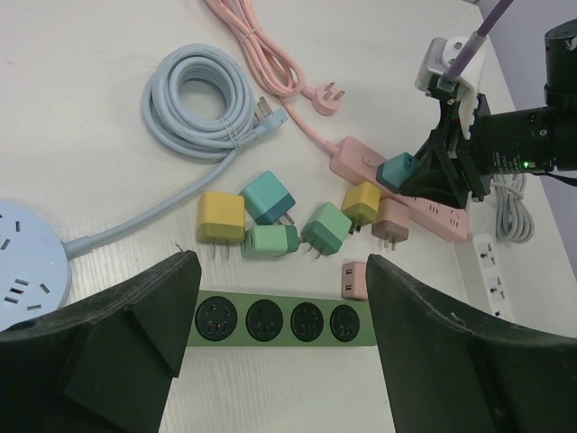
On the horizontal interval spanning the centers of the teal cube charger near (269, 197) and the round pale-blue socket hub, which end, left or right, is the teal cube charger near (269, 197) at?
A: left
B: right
B
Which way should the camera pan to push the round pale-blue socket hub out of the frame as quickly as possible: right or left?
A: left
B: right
B
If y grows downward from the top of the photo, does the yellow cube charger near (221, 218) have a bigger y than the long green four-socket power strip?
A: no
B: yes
A
